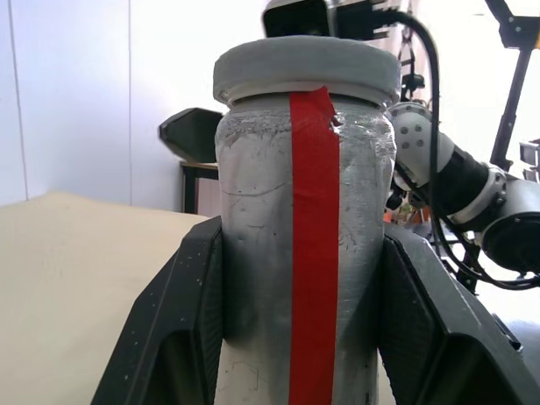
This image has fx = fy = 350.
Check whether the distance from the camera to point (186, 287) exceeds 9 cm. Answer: No
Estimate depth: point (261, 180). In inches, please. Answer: 2.8 in
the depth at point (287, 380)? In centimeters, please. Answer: 7.2 cm
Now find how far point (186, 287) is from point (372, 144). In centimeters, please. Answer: 4.8 cm
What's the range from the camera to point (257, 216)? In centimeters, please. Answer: 7.3 cm
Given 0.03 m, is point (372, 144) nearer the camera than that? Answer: No
